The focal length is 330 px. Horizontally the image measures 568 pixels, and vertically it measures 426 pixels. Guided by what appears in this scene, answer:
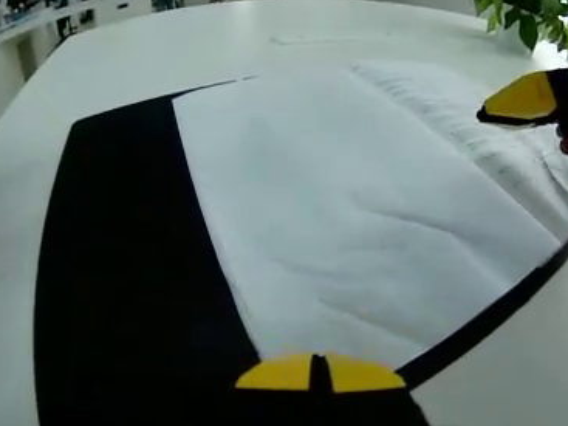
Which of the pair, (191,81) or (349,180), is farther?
(191,81)

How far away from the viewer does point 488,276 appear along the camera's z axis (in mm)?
143

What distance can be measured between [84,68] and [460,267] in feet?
1.863

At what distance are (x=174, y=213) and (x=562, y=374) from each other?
9.11 inches

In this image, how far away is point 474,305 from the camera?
5.26 inches

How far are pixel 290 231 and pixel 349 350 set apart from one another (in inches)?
2.80

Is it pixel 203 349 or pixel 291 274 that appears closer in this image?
pixel 203 349

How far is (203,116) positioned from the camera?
0.268 meters

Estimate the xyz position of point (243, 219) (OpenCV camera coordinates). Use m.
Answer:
(-0.022, 0.003, 0.179)

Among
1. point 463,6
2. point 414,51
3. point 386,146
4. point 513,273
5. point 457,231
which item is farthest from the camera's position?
point 463,6

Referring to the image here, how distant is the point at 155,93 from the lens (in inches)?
12.41

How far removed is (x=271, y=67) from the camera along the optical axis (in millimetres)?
367

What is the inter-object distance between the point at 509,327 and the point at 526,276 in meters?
0.039

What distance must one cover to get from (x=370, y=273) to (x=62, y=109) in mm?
377

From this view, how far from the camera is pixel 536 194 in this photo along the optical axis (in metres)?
0.187

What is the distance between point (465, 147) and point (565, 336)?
16.4 cm

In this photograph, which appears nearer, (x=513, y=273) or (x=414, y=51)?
(x=513, y=273)

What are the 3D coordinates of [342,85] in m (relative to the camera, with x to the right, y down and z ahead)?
(0.057, -0.128, 0.307)

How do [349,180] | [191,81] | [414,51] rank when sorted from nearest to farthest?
[349,180] < [191,81] < [414,51]

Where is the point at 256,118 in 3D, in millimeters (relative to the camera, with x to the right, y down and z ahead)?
(-24, -78, 263)

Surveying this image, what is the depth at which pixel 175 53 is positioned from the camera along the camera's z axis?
42.9cm

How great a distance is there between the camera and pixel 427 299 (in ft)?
0.454

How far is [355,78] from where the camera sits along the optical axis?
0.322 m
